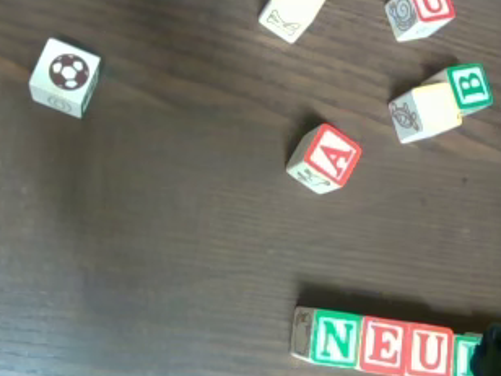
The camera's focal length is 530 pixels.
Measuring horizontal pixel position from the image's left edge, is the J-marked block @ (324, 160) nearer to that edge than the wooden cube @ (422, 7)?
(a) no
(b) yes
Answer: (b)
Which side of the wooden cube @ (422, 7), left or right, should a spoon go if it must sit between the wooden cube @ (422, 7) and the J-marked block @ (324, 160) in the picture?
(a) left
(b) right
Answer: (a)
